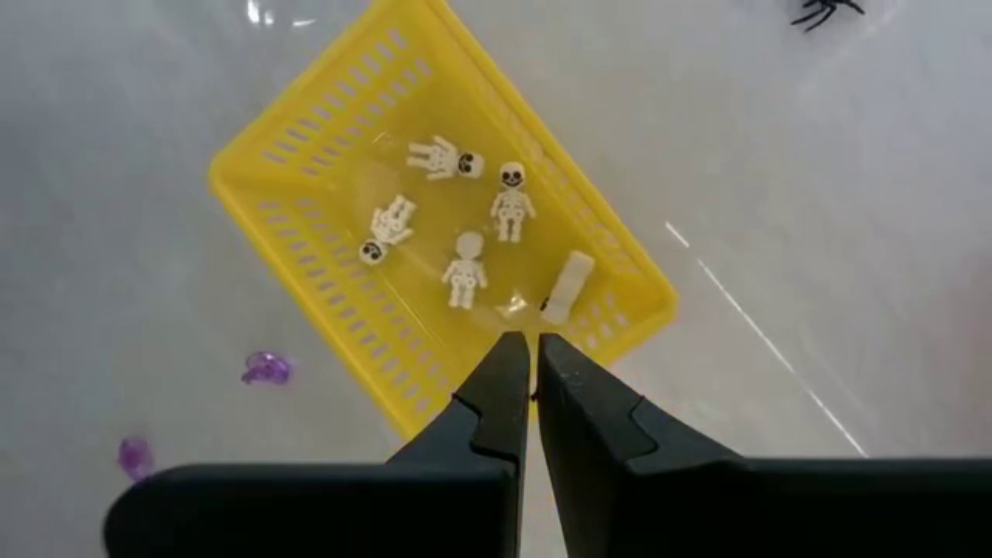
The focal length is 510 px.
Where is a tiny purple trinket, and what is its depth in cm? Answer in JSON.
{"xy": [270, 369], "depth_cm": 25.8}
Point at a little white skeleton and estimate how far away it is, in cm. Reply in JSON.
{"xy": [467, 273], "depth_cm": 22.7}
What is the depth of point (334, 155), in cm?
22.9
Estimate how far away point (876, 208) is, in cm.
21.1
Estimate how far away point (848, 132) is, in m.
0.209
